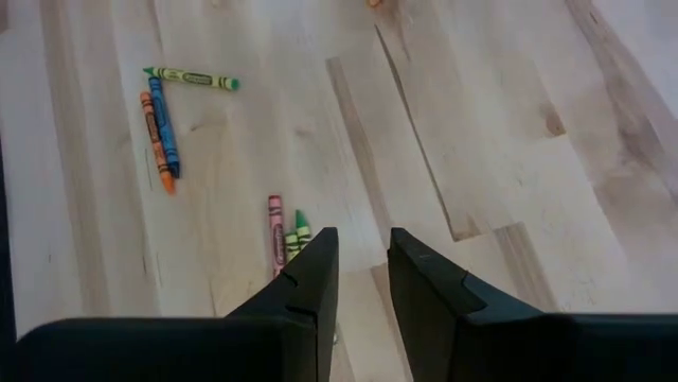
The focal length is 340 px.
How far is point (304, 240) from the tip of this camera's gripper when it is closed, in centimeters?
13.5

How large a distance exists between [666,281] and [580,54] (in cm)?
14.3

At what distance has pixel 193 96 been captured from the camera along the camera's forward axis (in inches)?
11.13

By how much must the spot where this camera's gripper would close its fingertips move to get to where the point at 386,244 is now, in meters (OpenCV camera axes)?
(0.022, 0.018, 0.120)

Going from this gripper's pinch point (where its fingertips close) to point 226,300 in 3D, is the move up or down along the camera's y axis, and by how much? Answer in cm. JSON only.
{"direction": "down", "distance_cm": 6.3}

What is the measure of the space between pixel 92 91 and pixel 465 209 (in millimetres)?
331

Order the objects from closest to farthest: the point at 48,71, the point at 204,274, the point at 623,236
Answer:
1. the point at 623,236
2. the point at 204,274
3. the point at 48,71

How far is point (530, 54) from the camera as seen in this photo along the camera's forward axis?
226mm

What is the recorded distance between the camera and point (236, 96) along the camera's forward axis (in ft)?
0.90

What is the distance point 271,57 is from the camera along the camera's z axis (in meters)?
0.27

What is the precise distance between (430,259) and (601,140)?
0.19 meters

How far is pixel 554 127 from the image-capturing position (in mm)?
216

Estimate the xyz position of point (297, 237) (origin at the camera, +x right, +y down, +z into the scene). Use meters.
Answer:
(-0.027, 0.033, 0.239)

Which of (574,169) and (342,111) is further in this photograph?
(342,111)

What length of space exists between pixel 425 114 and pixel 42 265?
13.31 inches

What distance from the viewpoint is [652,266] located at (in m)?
0.19

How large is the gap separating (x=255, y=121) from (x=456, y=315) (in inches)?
9.16

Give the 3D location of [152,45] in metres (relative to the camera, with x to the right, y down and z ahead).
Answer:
(-0.162, -0.126, 0.301)

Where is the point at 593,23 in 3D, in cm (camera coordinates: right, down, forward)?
(16.5, -10.6, 21.9)

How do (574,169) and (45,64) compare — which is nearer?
(574,169)

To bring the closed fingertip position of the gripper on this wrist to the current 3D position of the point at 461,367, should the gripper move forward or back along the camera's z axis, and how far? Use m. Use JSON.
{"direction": "back", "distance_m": 0.048}

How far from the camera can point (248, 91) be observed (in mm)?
271

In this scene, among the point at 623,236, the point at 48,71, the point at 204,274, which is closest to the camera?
the point at 623,236

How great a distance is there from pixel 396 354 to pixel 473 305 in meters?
0.18

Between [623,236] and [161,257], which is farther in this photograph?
[161,257]

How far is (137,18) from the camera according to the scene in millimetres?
310

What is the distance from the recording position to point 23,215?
306 millimetres
